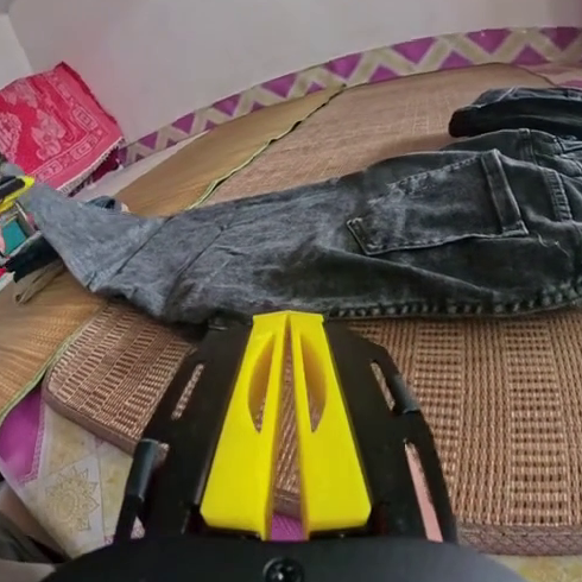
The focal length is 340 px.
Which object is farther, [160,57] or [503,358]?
[160,57]

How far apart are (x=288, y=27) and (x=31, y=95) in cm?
180.4

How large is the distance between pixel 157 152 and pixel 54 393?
231.9 cm

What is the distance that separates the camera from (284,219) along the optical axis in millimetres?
430

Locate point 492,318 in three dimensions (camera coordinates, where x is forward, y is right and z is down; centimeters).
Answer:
(21.7, 14.3, 1.8)

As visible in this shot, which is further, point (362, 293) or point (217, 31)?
point (217, 31)

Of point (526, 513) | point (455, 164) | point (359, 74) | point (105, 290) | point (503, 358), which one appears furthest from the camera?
point (359, 74)

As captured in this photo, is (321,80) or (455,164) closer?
(455,164)

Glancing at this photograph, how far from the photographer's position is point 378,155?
0.55 m

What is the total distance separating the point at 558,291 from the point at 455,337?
7.8 cm

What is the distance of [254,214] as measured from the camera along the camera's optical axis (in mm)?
478

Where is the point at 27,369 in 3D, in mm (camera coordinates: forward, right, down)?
(390, -374, 104)

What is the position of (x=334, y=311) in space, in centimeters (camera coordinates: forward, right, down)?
(25.4, 3.2, 1.5)

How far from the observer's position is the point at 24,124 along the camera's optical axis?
5.671 ft

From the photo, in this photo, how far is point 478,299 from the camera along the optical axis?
205mm

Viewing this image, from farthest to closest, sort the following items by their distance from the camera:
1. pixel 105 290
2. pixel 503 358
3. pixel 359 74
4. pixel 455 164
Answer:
pixel 359 74 > pixel 105 290 > pixel 455 164 > pixel 503 358

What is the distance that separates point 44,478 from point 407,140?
2.350 ft

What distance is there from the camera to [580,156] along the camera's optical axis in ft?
0.83

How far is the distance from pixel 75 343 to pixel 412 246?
0.42 meters

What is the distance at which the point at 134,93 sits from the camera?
6.514 feet

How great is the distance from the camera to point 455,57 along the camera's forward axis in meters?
1.28

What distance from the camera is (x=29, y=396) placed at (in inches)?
13.99

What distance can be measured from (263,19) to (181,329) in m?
1.84
